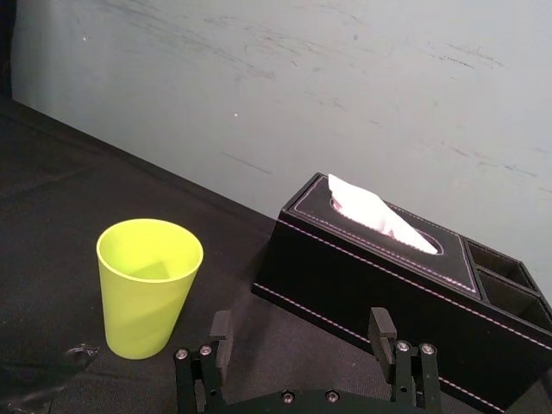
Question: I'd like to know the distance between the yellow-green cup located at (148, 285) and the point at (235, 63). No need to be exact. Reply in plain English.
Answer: The real-world distance between the yellow-green cup located at (148, 285) and the point at (235, 63) is approximately 57 cm.

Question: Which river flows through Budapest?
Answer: The Danube flows through Budapest.

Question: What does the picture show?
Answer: A yellow-green cup and a black tissue box with light stitching stand on a dark surface in front of a pale wall, with a black gripper at the bottom edge.

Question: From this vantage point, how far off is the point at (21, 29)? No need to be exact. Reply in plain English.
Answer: Looking through the camera, the point at (21, 29) is about 80 cm away.

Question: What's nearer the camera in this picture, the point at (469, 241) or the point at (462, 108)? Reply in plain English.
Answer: The nearer to the camera, of the point at (469, 241) and the point at (462, 108), is the point at (469, 241).

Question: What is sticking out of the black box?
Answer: A white tissue is sticking out of the top of the black box.

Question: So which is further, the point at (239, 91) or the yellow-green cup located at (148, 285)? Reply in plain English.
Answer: Checking the point at (239, 91) against the yellow-green cup located at (148, 285), the farther from the camera turns out to be the point at (239, 91).

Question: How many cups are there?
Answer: One cup

